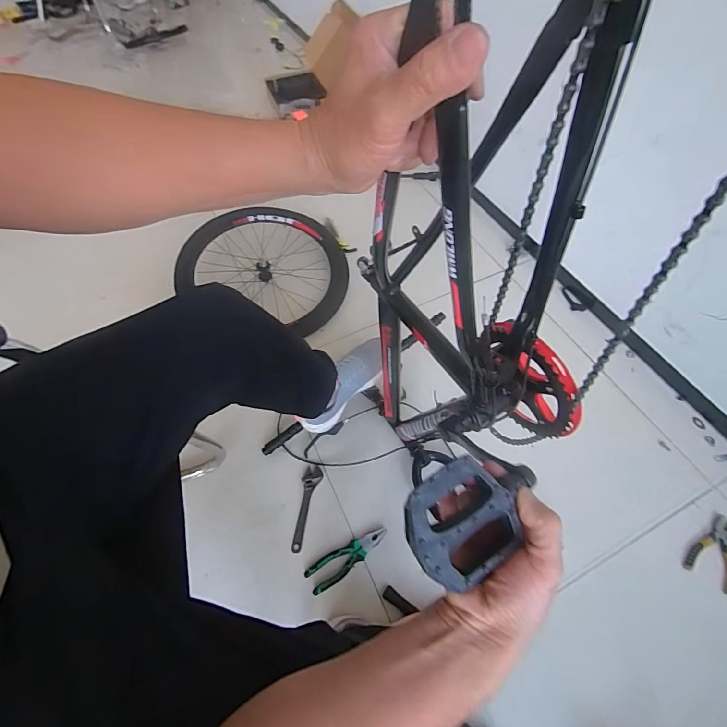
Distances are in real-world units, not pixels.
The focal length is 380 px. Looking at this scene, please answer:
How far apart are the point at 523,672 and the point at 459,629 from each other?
608 millimetres

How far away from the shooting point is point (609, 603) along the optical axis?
2.508ft

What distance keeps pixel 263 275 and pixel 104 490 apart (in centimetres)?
87.6

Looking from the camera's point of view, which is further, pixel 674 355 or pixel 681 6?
pixel 674 355

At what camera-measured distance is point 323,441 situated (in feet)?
3.168

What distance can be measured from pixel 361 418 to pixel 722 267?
84.3 cm

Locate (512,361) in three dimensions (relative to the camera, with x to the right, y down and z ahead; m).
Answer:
(0.187, -0.003, 0.476)

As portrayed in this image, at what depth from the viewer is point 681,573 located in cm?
76.3

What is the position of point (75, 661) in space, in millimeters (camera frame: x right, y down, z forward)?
(-236, 243, 326)

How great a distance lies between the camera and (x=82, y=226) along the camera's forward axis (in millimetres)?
271

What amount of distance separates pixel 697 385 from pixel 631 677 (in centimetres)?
64.6

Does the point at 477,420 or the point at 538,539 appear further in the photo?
the point at 477,420

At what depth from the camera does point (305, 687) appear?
0.949 ft

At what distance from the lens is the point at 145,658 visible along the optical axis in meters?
0.332

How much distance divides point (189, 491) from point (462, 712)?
2.659ft

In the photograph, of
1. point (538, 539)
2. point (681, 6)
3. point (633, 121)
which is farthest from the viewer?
point (633, 121)

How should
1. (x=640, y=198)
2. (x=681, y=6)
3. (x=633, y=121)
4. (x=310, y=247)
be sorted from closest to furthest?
1. (x=681, y=6)
2. (x=633, y=121)
3. (x=640, y=198)
4. (x=310, y=247)

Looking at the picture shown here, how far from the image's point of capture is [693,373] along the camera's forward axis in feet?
2.981

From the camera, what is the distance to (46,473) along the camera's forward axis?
42.4cm

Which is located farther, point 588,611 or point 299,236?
point 299,236

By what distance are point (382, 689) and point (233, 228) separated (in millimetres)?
1287

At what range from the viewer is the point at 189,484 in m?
0.928

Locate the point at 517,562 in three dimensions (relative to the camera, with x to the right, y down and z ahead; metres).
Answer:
(0.116, 0.149, 0.289)
